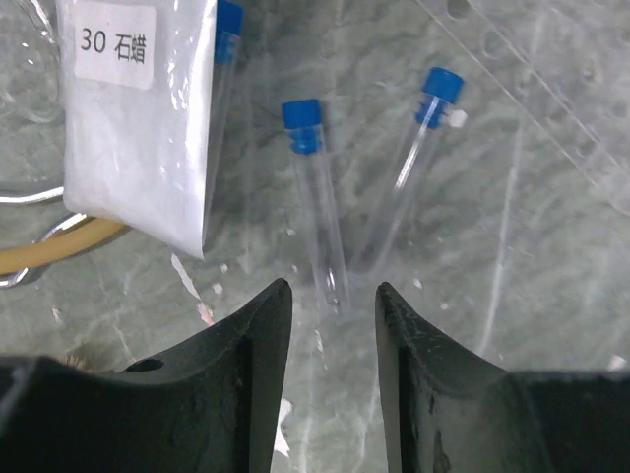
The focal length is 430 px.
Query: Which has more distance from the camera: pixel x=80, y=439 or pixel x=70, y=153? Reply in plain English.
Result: Pixel x=70, y=153 is deeper.
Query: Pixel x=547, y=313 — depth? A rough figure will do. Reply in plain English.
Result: It's about 19 centimeters away.
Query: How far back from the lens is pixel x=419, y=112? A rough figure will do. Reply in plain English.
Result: That's 15 centimeters.
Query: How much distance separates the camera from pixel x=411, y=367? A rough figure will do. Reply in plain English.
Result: It's roughly 8 centimeters from the lens.
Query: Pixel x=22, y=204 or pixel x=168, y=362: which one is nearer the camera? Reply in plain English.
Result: Going with pixel x=168, y=362.
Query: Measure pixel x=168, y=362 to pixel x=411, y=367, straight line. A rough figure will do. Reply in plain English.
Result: About 4 centimeters.
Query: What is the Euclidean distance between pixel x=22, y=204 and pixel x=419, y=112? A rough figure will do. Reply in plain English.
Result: roughly 14 centimeters
